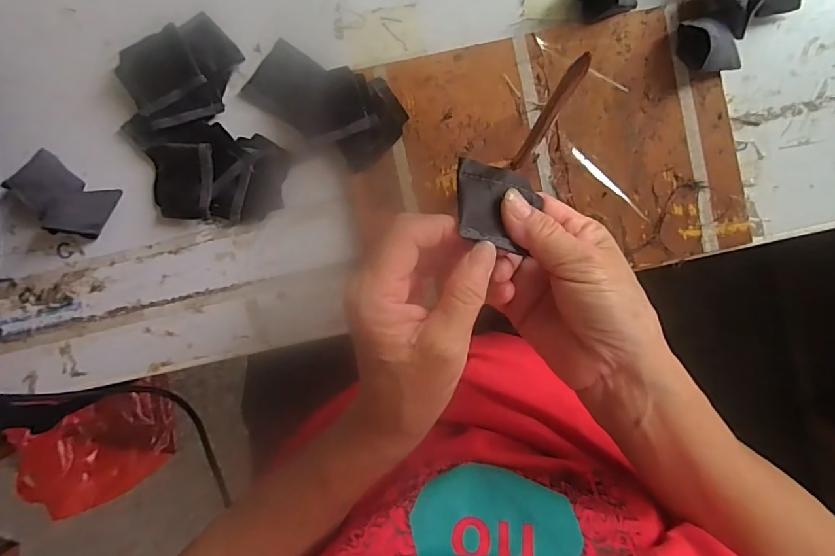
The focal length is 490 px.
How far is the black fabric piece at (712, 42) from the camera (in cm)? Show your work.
Edge pixels: (675, 46), (737, 46)
Physical span ≈ 4.2 cm
Span in pixels = 737 − 675 = 62 px
Distance = focal length × physical span / span in pixels = 490 × 4.2 / 62 = 33.2 cm
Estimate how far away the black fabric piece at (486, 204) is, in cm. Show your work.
Edge pixels: (456, 181), (542, 207)
Physical span ≈ 4.7 cm
Span in pixels = √((542 − 456)² + (207 − 181)²) = 90 px
Distance = focal length × physical span / span in pixels = 490 × 4.7 / 90 = 25.6 cm
